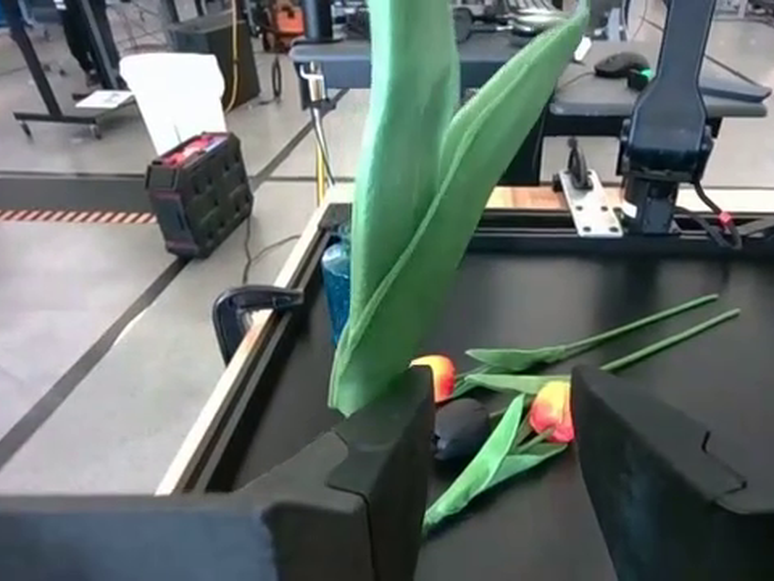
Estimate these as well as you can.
Question: A tight bounding box around the green leaf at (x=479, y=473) must grow to also include the blue vase. Which side edge has to be pushed outward, the left or right one?
A: left
B: right
Answer: A

Question: If someone named the wrong side of the green leaf for the blue vase from the camera's view, which side would the error say: left or right?
A: right
B: left
Answer: A

